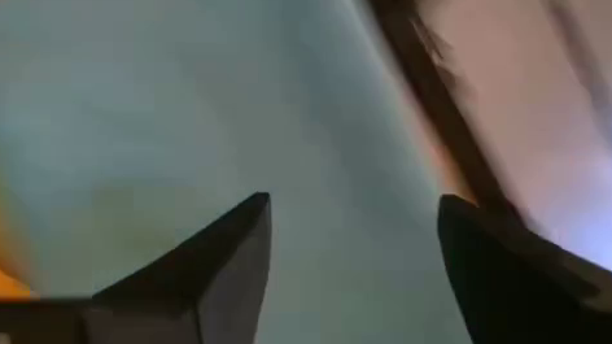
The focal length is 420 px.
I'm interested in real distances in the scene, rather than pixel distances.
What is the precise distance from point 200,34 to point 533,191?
0.922 ft

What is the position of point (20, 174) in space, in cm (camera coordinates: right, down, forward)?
(-13.5, 0.1, 20.2)

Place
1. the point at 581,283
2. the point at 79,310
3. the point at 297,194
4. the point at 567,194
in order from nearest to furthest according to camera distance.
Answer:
the point at 79,310, the point at 581,283, the point at 297,194, the point at 567,194

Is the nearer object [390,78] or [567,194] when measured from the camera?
[390,78]

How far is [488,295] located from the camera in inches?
3.42

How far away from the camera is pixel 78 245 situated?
0.701 feet

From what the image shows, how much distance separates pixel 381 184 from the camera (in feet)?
0.906

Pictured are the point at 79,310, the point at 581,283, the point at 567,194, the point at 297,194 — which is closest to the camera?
the point at 79,310

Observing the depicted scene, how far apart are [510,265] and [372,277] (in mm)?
206

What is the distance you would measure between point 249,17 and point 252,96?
0.045 metres

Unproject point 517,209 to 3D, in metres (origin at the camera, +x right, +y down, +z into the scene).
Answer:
(0.169, 0.030, 0.330)

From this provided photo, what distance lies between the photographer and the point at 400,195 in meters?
0.282

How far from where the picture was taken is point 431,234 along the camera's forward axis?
0.965 ft

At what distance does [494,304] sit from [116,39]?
0.676ft

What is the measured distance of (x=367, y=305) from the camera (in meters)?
0.278

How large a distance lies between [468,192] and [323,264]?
0.410ft

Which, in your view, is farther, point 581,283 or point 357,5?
point 357,5

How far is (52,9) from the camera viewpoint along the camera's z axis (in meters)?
0.200

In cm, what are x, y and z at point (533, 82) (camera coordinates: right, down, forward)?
(18.4, -7.2, 33.1)

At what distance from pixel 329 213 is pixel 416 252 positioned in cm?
7.3

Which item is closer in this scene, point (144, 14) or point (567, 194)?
point (144, 14)

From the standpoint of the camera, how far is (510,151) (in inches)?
12.73

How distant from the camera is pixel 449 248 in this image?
0.353 ft
